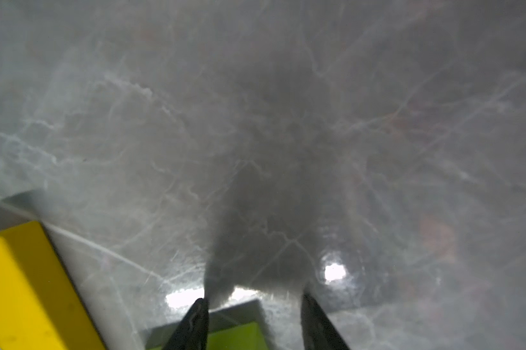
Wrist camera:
In the photo, does the yellow block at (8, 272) appear to the left of the hand? Reply YES or NO.
=> YES
To point my fingers straight at the yellow block, up or down in my image?
=> That's a move up.
